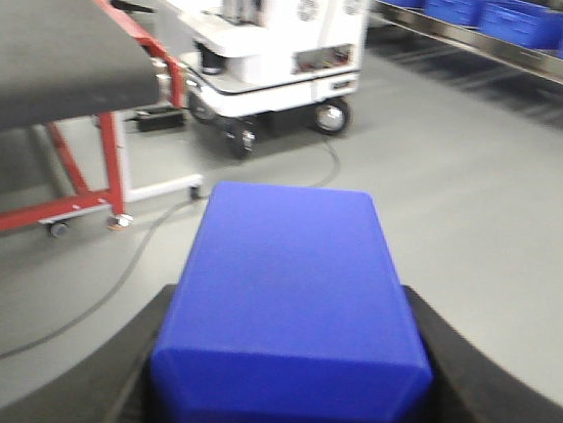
<question>Tell me how far into the scene pixel 235,114 sits, measured from the camera.</question>
<answer>2.03 meters</answer>
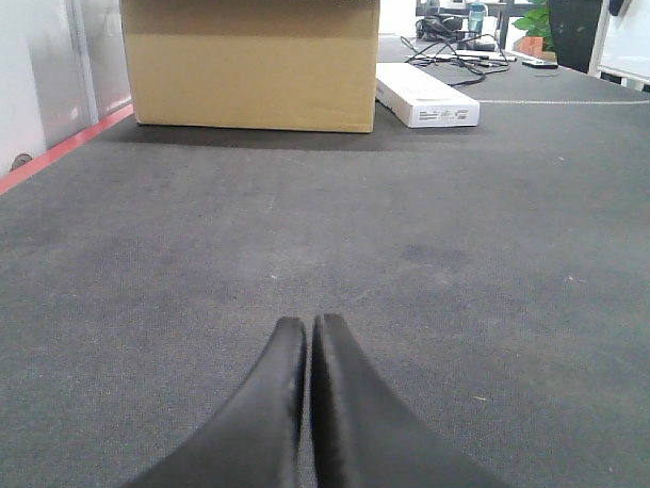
<question>Tell me how far into the scene pixel 536,79 sits, measured from the camera.</question>
<answer>1.63 meters</answer>
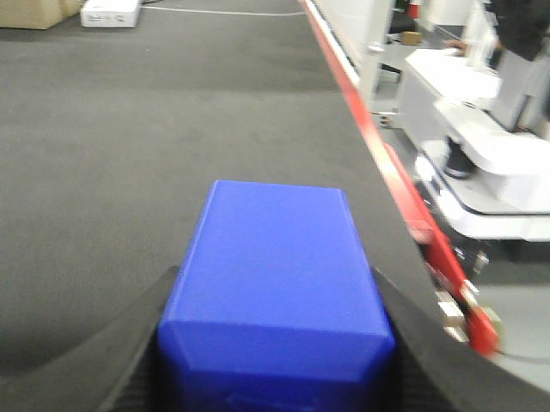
<question>Tell me how far into the scene pixel 150,128 sits, measured from the camera.</question>
<answer>0.72 meters</answer>
